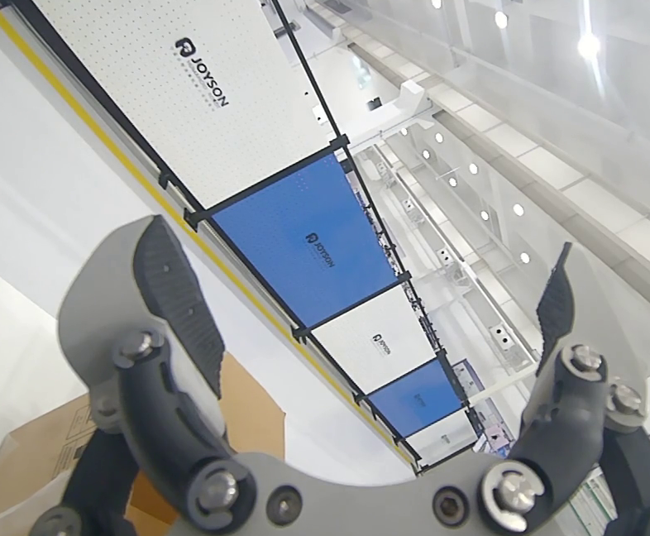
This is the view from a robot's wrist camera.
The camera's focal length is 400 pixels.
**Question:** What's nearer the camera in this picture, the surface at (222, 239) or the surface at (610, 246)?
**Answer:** That would be the surface at (222, 239).

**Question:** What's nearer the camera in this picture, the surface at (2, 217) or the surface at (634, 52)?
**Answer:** That would be the surface at (2, 217).

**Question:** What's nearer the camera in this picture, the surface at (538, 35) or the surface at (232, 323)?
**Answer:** That would be the surface at (232, 323).

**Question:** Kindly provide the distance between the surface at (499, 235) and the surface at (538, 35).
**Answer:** Just about 612 cm.

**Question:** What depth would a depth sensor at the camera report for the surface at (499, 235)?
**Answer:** About 1267 cm from the camera.

